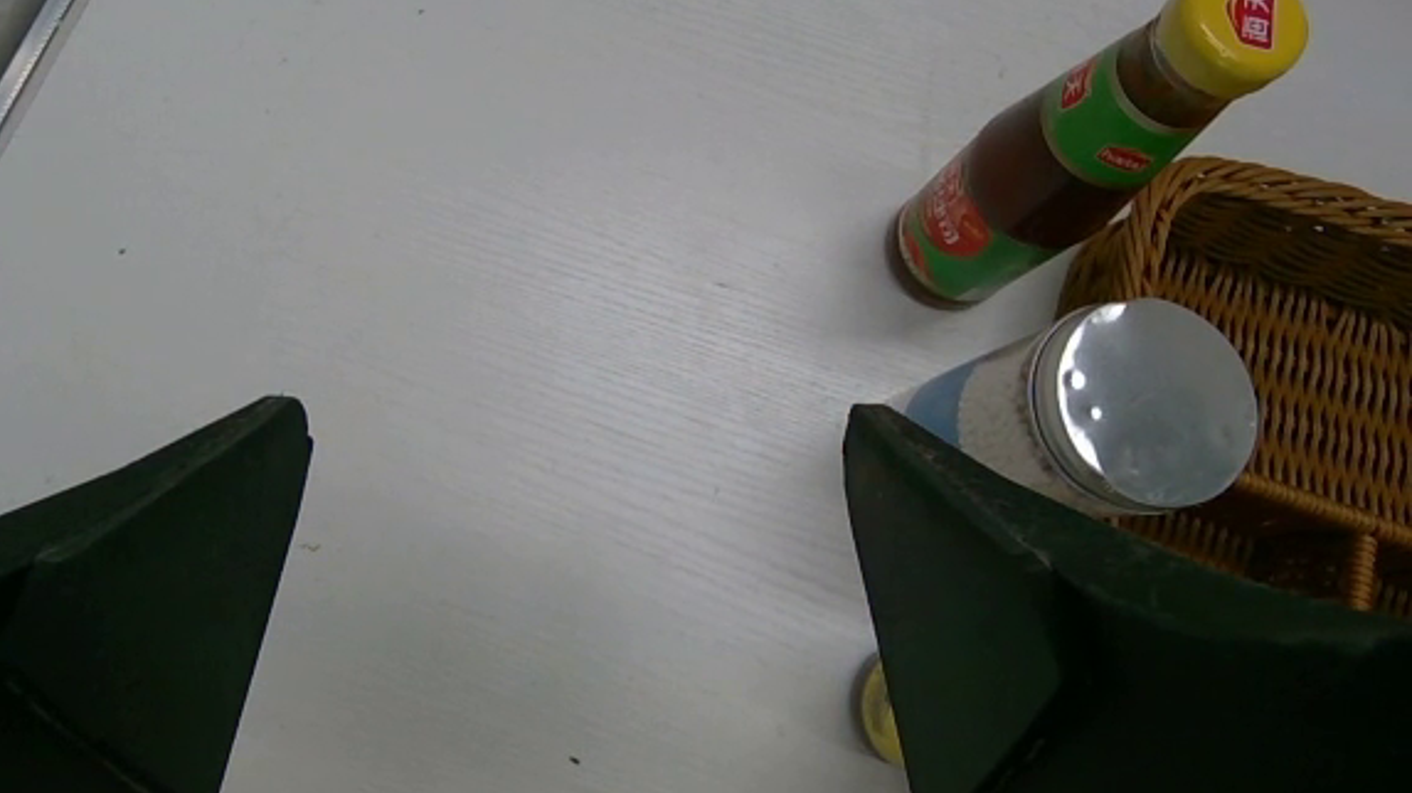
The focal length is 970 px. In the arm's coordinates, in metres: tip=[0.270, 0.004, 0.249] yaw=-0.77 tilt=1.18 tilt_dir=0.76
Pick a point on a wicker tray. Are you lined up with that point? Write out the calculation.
Wicker tray: at (1294, 262)
Where the gripper would land if it went straight down: (528, 533)
Gap right in the image: about 0.318 m
Gap up in the image: about 0.113 m
Image right, in the arm's axes = (cos(yaw), sin(yaw)) = (cos(-0.77), sin(-0.77)) = (0.718, -0.696)
Image up, in the arm's axes = (-sin(yaw), cos(yaw)) = (0.696, 0.718)
Move = gap right * image right + gap up * image up = 0.318 * (0.718, -0.696) + 0.113 * (0.696, 0.718) = (0.307, -0.140) m
Goal = tip + move = (0.270, 0.004) + (0.307, -0.140) = (0.577, -0.136) m
Distance to move = sqrt(0.307^2 + (-0.140)^2) = 0.337 m
Lined up (within 0.02 m)? 0.337 >= 0.02, so no
